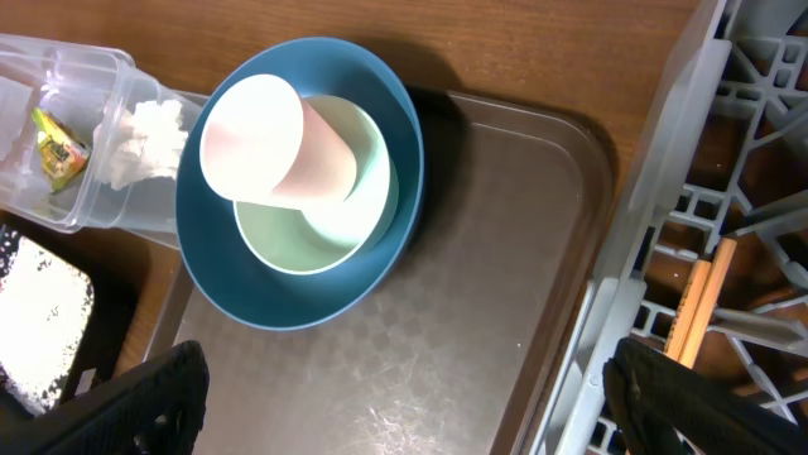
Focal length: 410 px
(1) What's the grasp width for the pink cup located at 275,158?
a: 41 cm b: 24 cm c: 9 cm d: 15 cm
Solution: c
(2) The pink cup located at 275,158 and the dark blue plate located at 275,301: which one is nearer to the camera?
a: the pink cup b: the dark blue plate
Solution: a
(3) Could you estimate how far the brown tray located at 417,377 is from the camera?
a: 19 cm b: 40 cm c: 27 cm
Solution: c
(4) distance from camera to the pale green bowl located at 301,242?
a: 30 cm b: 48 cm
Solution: a
